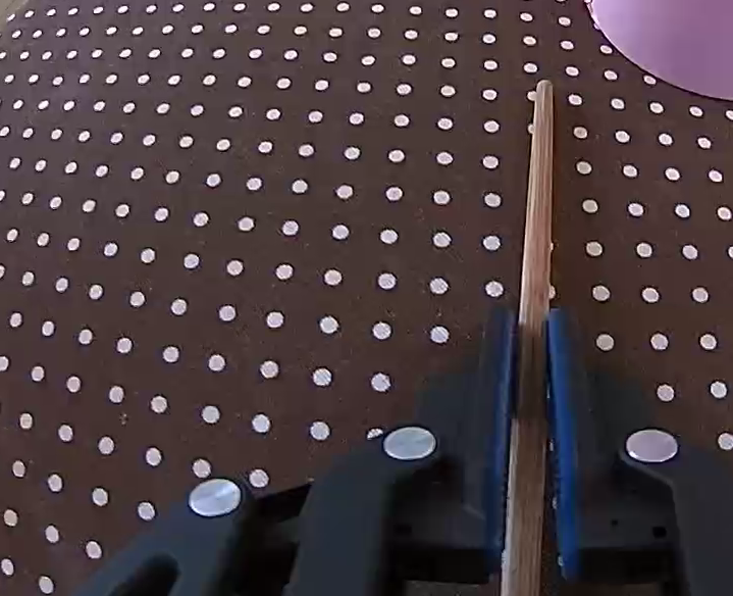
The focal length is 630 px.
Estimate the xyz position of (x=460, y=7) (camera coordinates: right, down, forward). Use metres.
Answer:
(0.027, -0.091, 0.182)

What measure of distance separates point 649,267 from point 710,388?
0.105ft

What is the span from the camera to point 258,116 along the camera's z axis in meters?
0.169

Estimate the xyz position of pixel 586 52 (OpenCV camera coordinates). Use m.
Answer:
(0.064, -0.072, 0.167)

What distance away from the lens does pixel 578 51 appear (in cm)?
16.7

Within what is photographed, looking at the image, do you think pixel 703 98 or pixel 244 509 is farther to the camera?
pixel 703 98

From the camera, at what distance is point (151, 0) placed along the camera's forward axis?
199 mm

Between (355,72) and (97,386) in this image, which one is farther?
(355,72)

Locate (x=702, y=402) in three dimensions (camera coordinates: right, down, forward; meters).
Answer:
(0.069, 0.025, 0.119)

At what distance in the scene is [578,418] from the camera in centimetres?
8.2

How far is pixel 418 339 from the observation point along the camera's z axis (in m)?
0.136

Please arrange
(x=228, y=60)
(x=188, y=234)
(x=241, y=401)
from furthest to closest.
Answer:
(x=228, y=60)
(x=188, y=234)
(x=241, y=401)

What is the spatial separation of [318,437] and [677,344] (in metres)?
0.079

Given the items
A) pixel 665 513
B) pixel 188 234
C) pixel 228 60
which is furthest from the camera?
pixel 228 60

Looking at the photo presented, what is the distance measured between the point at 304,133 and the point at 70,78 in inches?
3.58

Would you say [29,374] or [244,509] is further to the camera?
[29,374]

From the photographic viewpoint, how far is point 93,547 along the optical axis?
12.1 centimetres

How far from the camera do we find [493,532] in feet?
0.232

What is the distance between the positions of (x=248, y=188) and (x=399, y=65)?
0.186 ft

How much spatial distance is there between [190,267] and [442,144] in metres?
0.072

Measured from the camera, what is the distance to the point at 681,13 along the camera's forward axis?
0.136 metres

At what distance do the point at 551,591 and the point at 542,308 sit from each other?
0.189ft

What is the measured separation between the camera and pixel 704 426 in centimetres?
11.6
